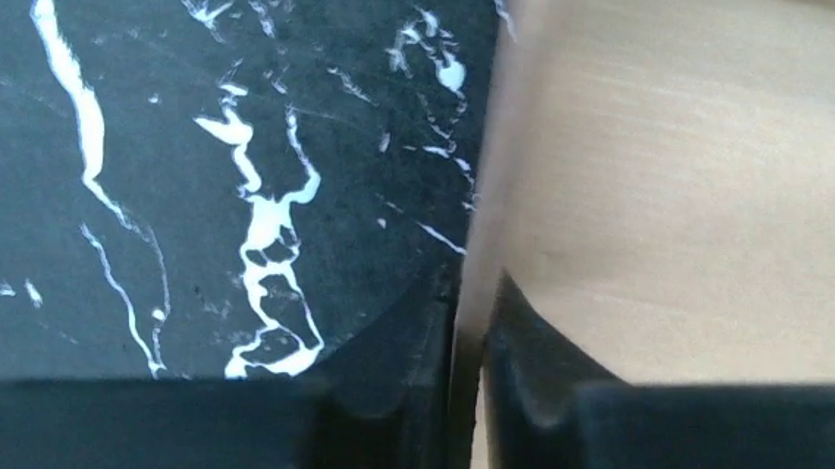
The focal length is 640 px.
Laterally, the cardboard seen at column 804, row 200 lies away from the gripper tips by 8.1 cm right.
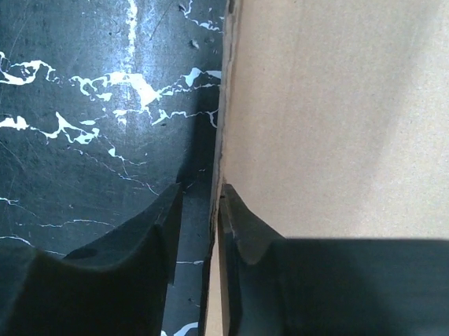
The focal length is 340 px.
Laterally, the cardboard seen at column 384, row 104 lies away from the gripper tips by 7.7 cm right.
